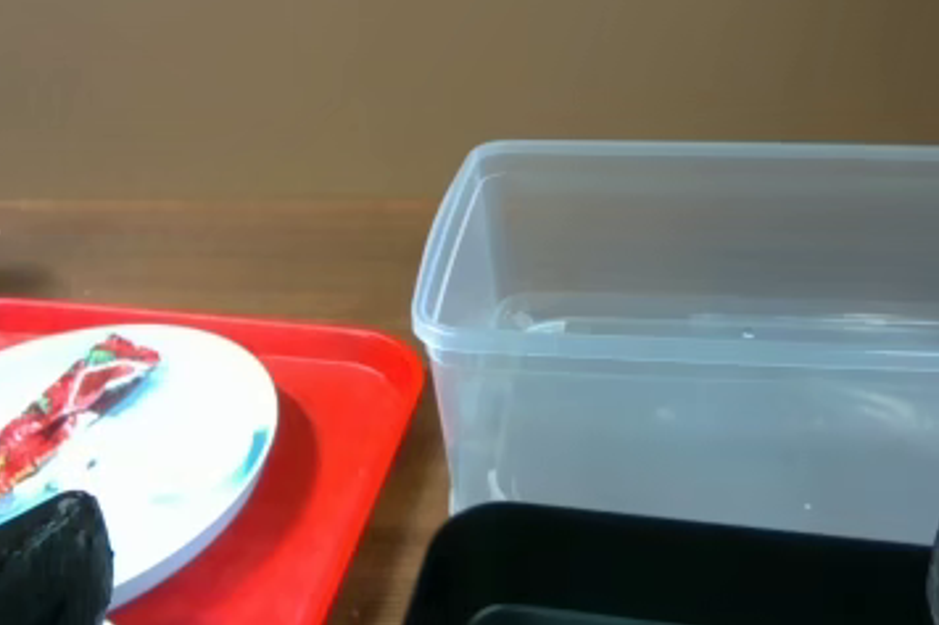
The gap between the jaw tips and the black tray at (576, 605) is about twenty-three centimetres.
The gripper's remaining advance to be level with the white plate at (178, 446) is twenty-two centimetres.
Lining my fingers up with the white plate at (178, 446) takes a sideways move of fifteen centimetres to the left.
